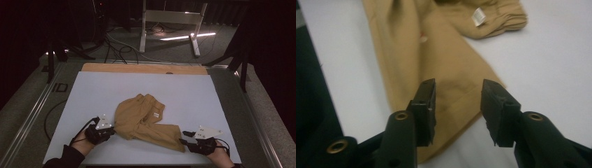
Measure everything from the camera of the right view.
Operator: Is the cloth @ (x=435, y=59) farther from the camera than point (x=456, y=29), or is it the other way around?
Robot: point (x=456, y=29)
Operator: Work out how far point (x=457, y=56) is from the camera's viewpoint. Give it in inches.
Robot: roughly 7.3 inches
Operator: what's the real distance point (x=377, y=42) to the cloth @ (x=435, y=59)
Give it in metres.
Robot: roughly 0.068 metres
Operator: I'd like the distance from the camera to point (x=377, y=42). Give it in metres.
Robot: roughly 0.169 metres
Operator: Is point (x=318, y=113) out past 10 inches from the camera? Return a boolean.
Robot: false
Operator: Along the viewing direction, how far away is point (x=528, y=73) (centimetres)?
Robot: roughly 19.0 centimetres
